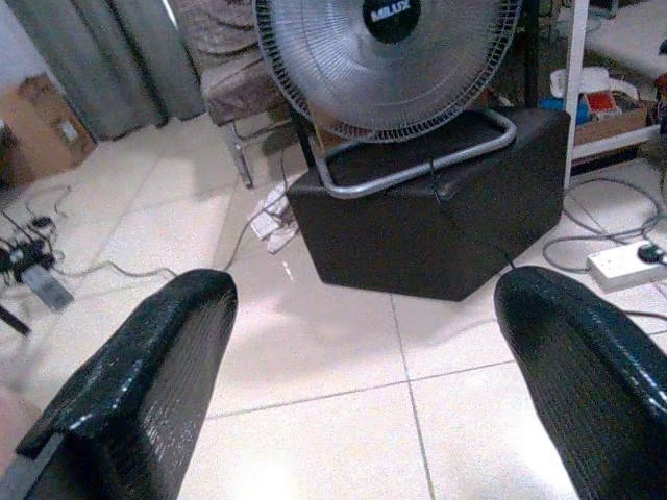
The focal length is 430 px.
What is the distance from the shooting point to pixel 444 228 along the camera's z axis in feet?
2.80

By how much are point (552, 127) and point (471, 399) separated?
58.7 cm

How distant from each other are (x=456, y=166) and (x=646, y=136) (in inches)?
24.17

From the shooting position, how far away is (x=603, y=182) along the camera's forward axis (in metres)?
1.16

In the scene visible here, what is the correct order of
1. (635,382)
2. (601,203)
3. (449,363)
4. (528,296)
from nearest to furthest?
(635,382) → (528,296) → (449,363) → (601,203)

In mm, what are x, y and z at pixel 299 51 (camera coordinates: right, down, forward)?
(-66, -348, 748)

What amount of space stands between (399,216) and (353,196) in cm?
10.4

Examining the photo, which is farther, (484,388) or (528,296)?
(484,388)

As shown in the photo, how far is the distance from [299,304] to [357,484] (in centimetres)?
48.1

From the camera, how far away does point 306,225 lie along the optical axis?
1013mm

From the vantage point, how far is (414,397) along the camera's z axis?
852 mm

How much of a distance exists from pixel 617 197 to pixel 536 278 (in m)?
1.23

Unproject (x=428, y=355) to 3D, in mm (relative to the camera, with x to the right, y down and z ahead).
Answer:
(194, 224, 911)

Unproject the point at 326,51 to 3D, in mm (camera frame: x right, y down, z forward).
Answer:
(-19, -344, 739)

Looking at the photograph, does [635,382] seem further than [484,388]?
No

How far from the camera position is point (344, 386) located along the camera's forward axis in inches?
35.82

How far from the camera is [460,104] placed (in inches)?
32.31

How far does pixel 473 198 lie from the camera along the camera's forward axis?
2.780 ft

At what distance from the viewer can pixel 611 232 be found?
1022 mm

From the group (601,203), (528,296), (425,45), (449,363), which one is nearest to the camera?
(528,296)

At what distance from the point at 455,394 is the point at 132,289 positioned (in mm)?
1080

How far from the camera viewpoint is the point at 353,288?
111.0 centimetres

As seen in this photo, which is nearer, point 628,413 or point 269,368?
point 628,413
